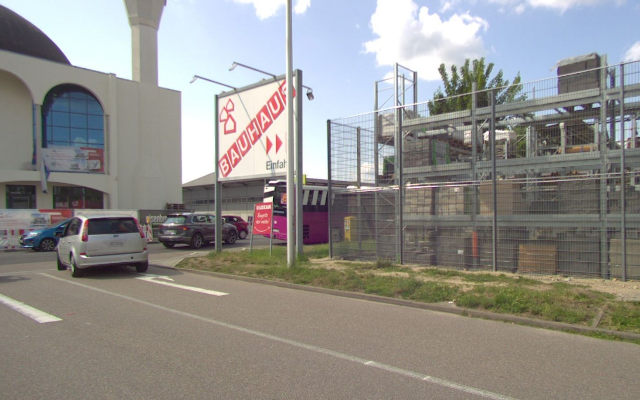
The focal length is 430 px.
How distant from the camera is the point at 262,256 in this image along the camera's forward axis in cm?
1378

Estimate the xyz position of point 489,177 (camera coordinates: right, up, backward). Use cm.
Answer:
(445, 57, -1111)

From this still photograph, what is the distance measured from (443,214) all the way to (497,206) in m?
1.58

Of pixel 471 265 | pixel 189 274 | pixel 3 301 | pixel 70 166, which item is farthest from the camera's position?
pixel 70 166

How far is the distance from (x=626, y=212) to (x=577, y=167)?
74.2 inches

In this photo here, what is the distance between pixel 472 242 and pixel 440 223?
90 centimetres

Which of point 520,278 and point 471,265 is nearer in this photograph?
point 520,278

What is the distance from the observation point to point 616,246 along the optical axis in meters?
8.23

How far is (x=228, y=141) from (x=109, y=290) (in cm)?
689

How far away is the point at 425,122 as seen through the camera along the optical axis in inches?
444

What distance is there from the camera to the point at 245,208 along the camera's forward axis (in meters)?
46.9

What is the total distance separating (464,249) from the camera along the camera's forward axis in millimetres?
10332

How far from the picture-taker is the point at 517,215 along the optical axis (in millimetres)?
9499

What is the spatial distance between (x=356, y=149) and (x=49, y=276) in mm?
9133

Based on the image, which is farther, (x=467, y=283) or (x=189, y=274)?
(x=189, y=274)

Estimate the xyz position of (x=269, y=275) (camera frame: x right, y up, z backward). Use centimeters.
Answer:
(-120, -179, -1063)

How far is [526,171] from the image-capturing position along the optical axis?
34.6 ft

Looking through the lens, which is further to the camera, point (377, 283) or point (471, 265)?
point (471, 265)

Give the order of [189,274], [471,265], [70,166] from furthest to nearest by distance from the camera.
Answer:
[70,166]
[189,274]
[471,265]

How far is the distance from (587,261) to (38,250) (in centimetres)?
2224

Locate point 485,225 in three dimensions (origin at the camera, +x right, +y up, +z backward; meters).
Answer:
(3.94, -0.57, -10.00)

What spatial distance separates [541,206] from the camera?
9.64 metres

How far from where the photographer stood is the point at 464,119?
417 inches
